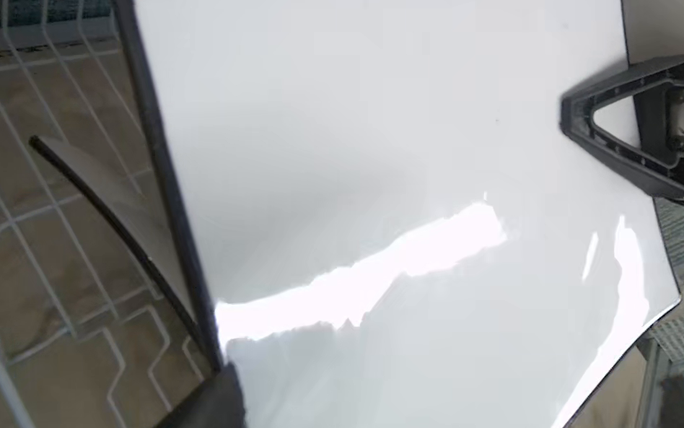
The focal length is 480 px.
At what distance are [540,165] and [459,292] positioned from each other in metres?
0.063

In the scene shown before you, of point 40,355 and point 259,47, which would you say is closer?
point 259,47

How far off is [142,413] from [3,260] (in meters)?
0.133

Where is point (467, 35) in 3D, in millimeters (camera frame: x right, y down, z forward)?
(44, -59, 160)

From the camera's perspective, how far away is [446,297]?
0.162 metres

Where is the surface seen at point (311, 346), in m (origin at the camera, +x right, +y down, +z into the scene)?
(-0.006, 0.031, 0.137)

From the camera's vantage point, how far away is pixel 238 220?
0.403 feet

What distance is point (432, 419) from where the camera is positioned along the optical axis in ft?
0.525

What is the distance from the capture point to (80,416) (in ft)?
1.242

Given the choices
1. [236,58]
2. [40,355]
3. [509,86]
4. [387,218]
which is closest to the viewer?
[236,58]

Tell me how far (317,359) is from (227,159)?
55 mm

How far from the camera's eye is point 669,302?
0.247 m

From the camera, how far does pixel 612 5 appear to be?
205 mm

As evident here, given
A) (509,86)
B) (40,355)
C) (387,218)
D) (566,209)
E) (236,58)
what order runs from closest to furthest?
(236,58) < (387,218) < (509,86) < (566,209) < (40,355)

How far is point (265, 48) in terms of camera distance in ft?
0.399

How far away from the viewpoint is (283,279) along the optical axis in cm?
13.2

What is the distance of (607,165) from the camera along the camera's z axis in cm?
20.6

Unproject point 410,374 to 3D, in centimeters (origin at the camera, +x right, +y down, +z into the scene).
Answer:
(2.2, 4.4, 15.5)

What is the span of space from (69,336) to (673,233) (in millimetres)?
747

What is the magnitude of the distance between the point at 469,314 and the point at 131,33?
125 mm

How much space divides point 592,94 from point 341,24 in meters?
0.123

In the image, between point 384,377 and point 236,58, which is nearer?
point 236,58

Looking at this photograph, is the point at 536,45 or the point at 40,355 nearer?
the point at 536,45
